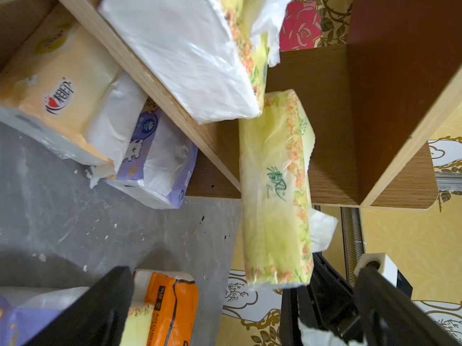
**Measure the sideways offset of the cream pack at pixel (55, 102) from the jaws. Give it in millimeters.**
139 millimeters left.

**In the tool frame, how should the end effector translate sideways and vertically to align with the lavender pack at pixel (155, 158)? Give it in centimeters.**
You'd move 9.2 centimeters left and 4.0 centimeters down.

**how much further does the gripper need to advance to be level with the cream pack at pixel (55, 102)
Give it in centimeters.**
About 11.2 centimeters along the axis.

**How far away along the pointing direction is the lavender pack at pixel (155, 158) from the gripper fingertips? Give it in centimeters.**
Roughly 16.5 centimeters ahead of the tips.

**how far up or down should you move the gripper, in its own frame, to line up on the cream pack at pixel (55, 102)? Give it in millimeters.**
Move the gripper 35 millimeters up.

